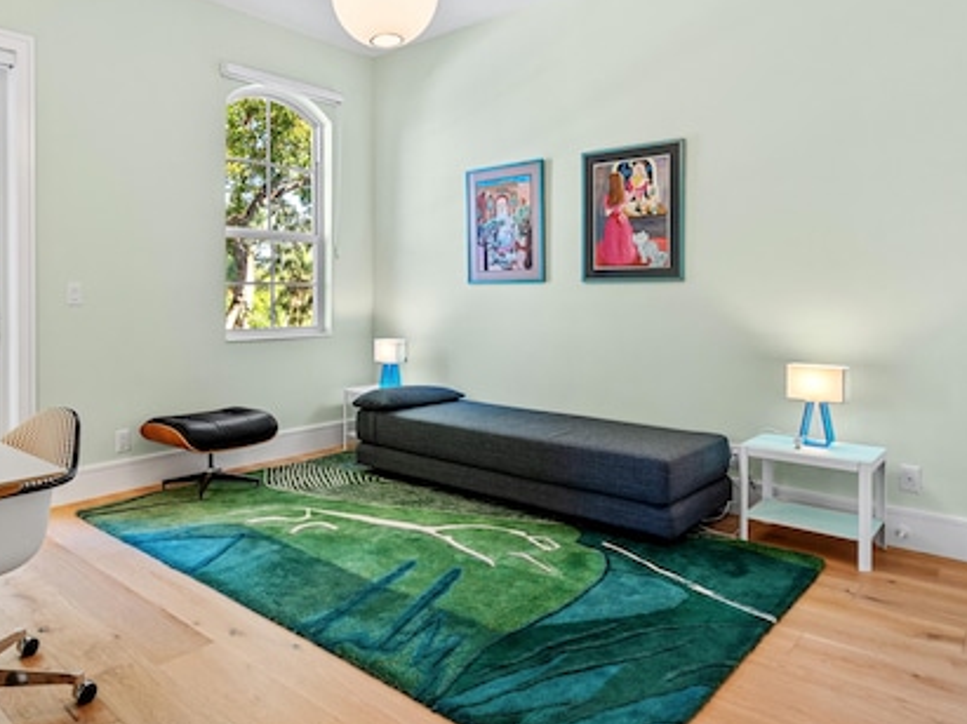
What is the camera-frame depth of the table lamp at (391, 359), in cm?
491.4
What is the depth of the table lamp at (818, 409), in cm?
305.9
